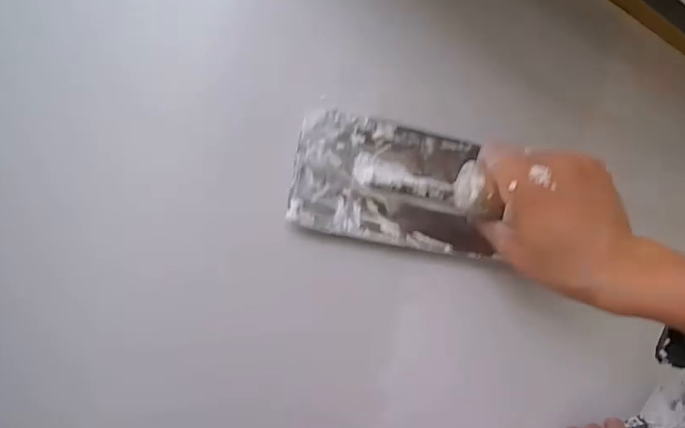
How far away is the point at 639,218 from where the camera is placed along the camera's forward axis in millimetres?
434

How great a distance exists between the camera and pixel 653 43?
0.414 metres

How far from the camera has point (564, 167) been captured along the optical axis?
0.930 ft

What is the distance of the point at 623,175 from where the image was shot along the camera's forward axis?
424 millimetres

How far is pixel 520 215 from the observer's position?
0.948 feet

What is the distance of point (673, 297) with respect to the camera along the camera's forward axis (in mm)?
246
